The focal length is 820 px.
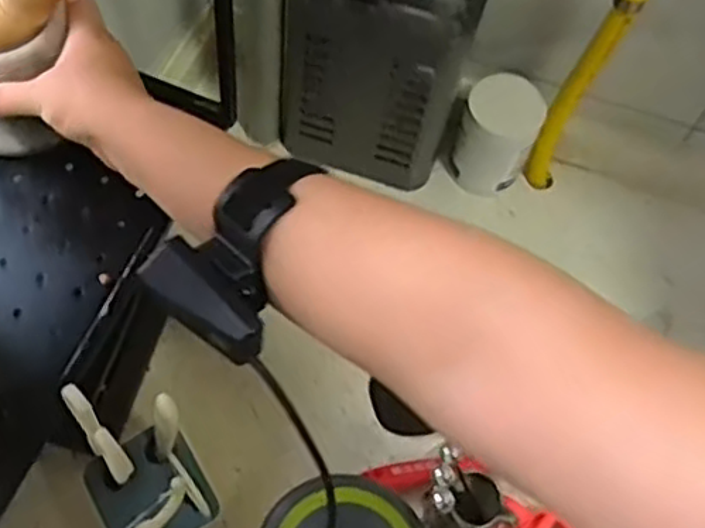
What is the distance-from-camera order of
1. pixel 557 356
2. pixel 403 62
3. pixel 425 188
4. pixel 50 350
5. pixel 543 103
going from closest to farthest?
pixel 557 356, pixel 50 350, pixel 403 62, pixel 543 103, pixel 425 188

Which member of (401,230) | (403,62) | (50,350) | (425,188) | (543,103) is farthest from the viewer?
(425,188)

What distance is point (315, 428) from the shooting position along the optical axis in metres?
0.68

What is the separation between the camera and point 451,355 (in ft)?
1.16

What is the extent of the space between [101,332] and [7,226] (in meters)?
0.12

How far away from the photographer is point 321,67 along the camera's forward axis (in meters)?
0.69

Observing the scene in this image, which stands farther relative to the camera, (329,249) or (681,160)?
(681,160)

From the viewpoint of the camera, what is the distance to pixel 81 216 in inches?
23.22

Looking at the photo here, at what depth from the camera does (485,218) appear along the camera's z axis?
0.80 meters

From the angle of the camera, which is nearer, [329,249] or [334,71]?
[329,249]

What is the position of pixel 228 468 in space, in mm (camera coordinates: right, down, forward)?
(-102, 164, 668)

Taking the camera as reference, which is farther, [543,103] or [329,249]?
[543,103]

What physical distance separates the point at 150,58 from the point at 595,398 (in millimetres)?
547

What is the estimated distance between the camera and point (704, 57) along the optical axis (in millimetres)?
814

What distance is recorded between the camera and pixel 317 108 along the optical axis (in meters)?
0.73

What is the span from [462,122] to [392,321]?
0.42 metres

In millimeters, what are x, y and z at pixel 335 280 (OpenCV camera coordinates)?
(-9, 7, 385)

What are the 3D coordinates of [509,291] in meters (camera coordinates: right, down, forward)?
(0.064, 0.011, 0.349)

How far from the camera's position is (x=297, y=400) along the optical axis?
680 mm

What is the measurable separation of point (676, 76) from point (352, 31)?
401 millimetres

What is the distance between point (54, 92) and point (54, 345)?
0.572ft

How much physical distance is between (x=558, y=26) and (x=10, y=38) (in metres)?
0.42

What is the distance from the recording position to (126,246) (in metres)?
0.58
